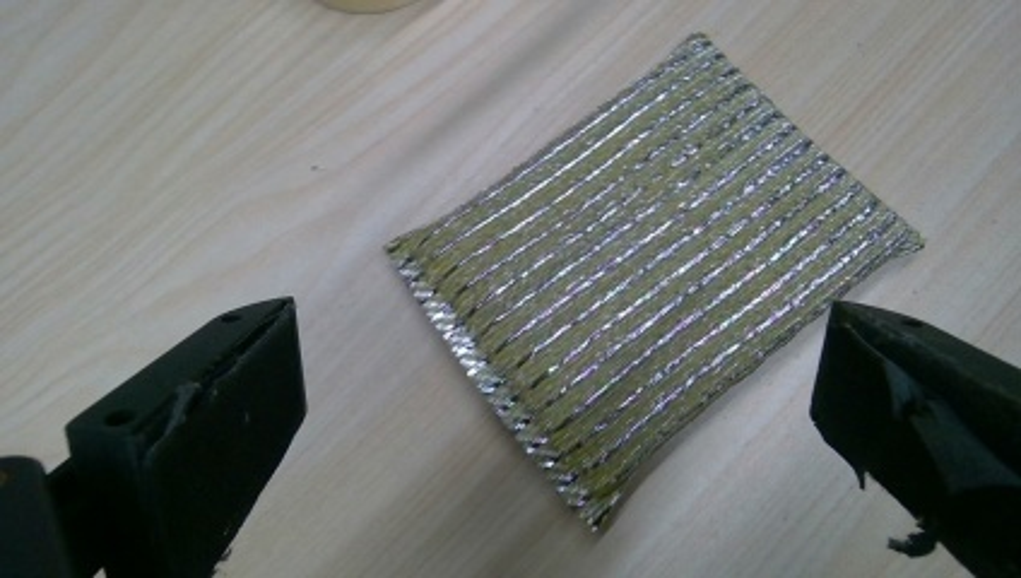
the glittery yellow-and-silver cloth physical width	9.1cm
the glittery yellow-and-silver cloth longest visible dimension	12.9cm
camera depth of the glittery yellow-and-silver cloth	15.8cm
